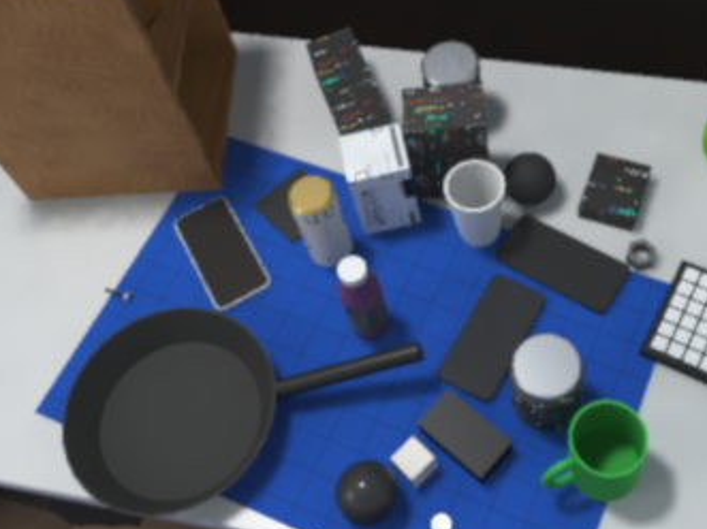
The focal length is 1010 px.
The spot at (447,54) appears at a camera distance of 123.9 cm.
From where the picture was taken, the cube located at (413,461) is about 108.6 cm away.
The depth of the spot at (526,295) is 118.0 cm.
The ball located at (530,178) appears at a camera distance of 119.2 cm.
The distance from the camera to the phone located at (562,263) is 119.1 cm.
From the viewpoint of this photo, the spot at (3,163) is 129.2 cm away.
The spot at (110,453) has a depth from the camera of 118.2 cm.
The spot at (406,62) appears at a camera distance of 138.3 cm.
